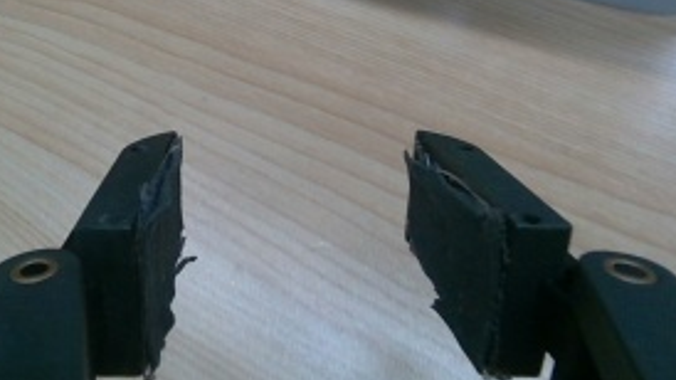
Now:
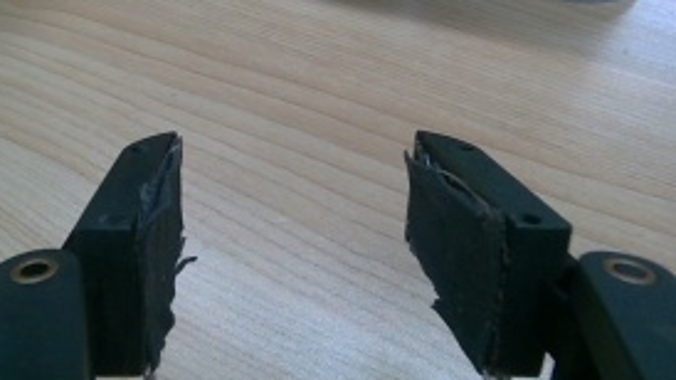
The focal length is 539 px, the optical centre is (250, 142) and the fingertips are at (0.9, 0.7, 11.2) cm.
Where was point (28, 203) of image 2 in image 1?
[43, 207]
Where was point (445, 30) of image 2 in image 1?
[499, 40]
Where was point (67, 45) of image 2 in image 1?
[93, 40]
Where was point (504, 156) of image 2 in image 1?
[565, 184]
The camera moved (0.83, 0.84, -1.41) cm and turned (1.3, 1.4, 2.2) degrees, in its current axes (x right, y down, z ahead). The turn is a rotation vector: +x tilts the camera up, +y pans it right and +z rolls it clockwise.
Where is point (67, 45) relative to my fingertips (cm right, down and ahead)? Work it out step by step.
Same point in image 1: (93, 40)
Lens distortion: small
With the camera's turn undone = (93, 40) rotated by (-1.3, -1.4, -2.2) degrees = (76, 58)
Disparity in y = 58 - 45 = 13 px
Pixels from centre = 58 - 142 = -84 px
Depth = (focal length * move down - pixels from centre * move ahead) / disparity = (539 * 0.84 - (-84) * (-1.41)) / 13 = (452.76 - 118.44) / 13 = 334.32 / 13 = 25.7 cm
Right of the camera = (x - centre x) * depth / focal length = (67 - 250) * 25.7 / 539 = -8.7 cm
Down from the camera = (y - centre y) * depth / focal length = (45 - 142) * 25.7 / 539 = -4.6 cm
From the fingertips = (right, down, depth) - fingertips = (-8.7, -4.6, 25.7) - (0.9, 0.7, 11.2) = (-9.6, -5.3, 14.5) cm
Would the fingertips close on that exact spot? no
